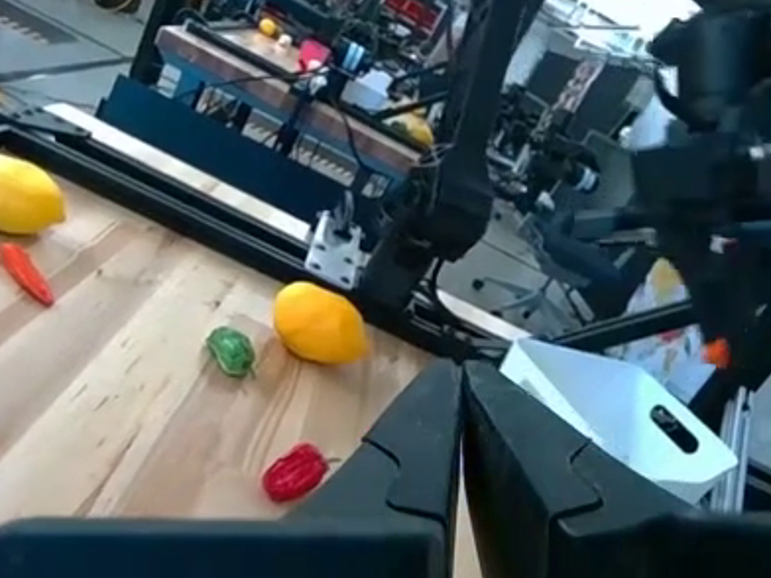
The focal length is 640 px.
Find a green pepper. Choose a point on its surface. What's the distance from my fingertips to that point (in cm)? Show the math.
Where the fingertips would meet: at (464, 394), depth ~ 11.0 cm
Green pepper: at (229, 345), depth ~ 43.5 cm
Forward = object depth - fingertip depth = 43.5 - 11.0 = 32.5 cm
Right of the fingertips ~ -13.0 cm
Down from the fingertips ~ 2.3 cm
Straight-line distance = sqrt(forward**2 + right**2 + down**2) = sqrt(32.5**2 + (-13.0)**2 + 2.3**2) = 35.1 cm
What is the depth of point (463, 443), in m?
0.09
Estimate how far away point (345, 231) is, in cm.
72.6
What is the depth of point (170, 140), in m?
1.53
